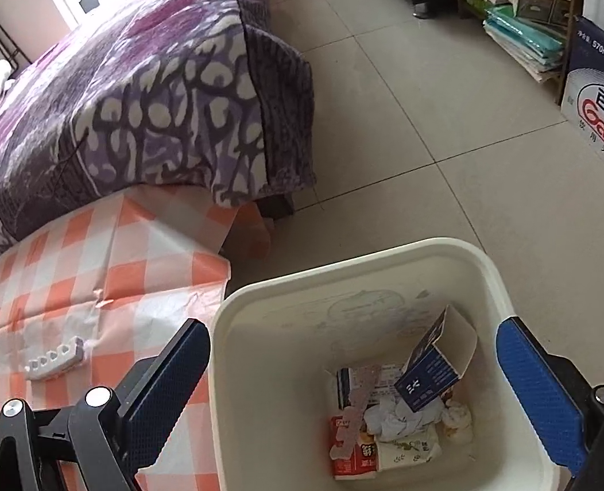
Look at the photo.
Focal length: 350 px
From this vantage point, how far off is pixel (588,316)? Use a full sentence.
Looking through the camera, pixel (588,316) is about 0.379 m away.

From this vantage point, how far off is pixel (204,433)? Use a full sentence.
Looking through the camera, pixel (204,433) is about 0.233 m away.

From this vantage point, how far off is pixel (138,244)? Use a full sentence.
Looking through the camera, pixel (138,244) is about 0.372 m away.

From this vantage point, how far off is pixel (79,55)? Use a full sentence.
Looking through the camera, pixel (79,55) is about 0.647 m away.

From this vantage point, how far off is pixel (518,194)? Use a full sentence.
Looking through the camera, pixel (518,194) is about 0.513 m away.

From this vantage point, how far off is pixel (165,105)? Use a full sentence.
Looking through the camera, pixel (165,105) is about 0.395 m away.

